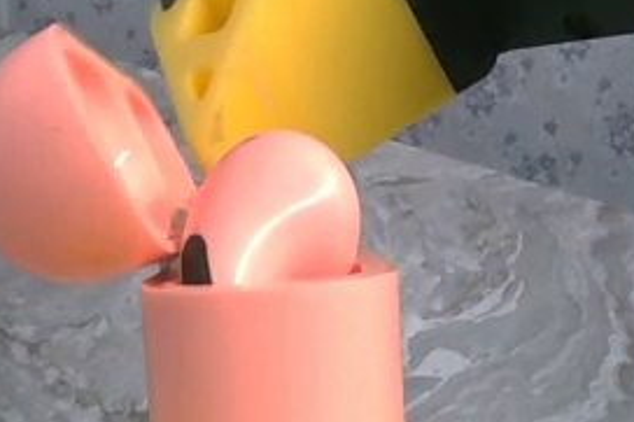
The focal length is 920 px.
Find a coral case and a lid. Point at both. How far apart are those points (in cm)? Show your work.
Coral case: pixel (280, 395), depth ≈ 6.6 cm
Lid: pixel (57, 157), depth ≈ 6.8 cm
Offset across the image ≈ 2.4 cm
Depth offset = 6.8 - 6.6 = 0.2 cm
Total distance = √(offset across the image² + depth offset²) = √(2.4² + 0.2²) = 2.4 cm
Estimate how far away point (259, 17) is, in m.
0.135
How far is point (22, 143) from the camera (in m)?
0.069
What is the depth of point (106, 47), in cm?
85.3
